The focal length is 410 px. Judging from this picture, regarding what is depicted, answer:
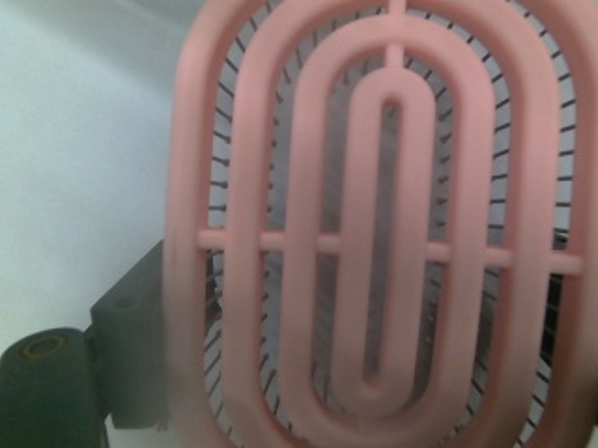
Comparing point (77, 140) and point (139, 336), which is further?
point (77, 140)

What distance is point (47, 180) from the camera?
0.110 meters

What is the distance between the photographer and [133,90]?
107mm

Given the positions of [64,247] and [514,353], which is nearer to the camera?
[514,353]

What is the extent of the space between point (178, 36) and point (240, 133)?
0.059 m

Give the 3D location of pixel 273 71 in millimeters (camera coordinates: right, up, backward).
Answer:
(-4, 23, -63)

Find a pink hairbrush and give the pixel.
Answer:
(395, 224)

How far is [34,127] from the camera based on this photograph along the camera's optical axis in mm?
110

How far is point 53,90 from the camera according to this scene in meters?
0.109

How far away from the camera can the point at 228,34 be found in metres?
0.065

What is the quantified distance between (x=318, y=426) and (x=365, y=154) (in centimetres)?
4.4

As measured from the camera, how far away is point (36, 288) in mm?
111

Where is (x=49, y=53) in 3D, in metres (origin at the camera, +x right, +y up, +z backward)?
(-0.065, 0.045, -0.109)

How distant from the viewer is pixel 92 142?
10.8 centimetres

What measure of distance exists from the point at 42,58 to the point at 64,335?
0.081m

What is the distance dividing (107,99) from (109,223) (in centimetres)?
3.2

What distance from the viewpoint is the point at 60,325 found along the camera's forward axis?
0.364 ft

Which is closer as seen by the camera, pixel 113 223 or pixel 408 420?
pixel 408 420
